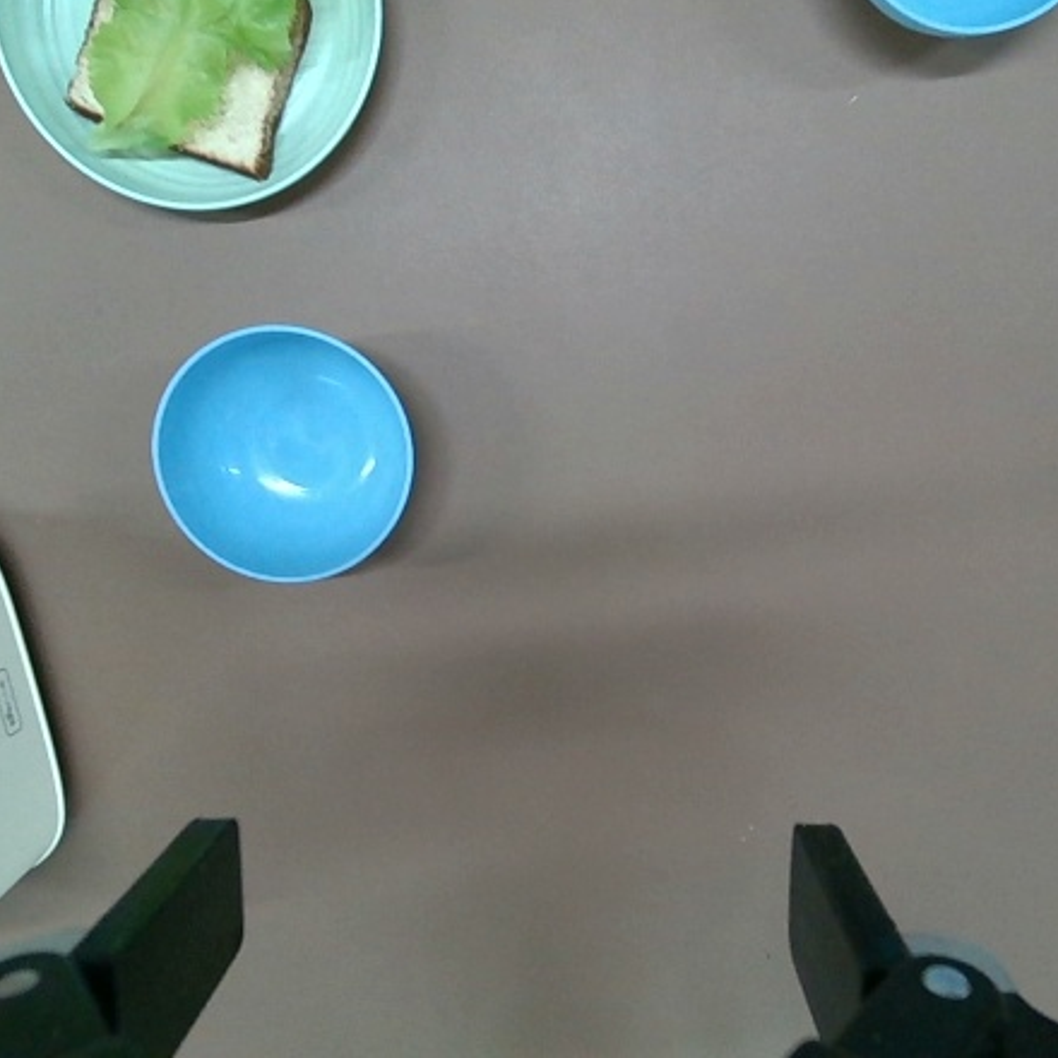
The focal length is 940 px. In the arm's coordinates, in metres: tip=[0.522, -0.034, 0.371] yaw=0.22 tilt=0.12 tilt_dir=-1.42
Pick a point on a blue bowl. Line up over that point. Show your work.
Blue bowl: pixel (280, 446)
Going straight down, the gripper lands at: (566, 464)
Offset right in the picture ≈ -0.158 m
Offset up in the picture ≈ 0.016 m
Picture right, in the arm's axes = (cos(yaw), sin(yaw)) = (cos(0.22), sin(0.22)) = (0.976, 0.218)
Picture up, in the arm's axes = (-sin(yaw), cos(yaw)) = (-0.218, 0.976)
Move = offset right * picture right + offset up * picture up = -0.158 * (0.976, 0.218) + 0.016 * (-0.218, 0.976) = (-0.158, -0.019) m
Goal = tip + move = (0.522, -0.034) + (-0.158, -0.019) = (0.364, -0.053) m
Distance to move = sqrt((-0.158)^2 + (-0.019)^2) = 0.159 m
Lined up to begin with (within 0.02 m)? 0.159 >= 0.02, so no
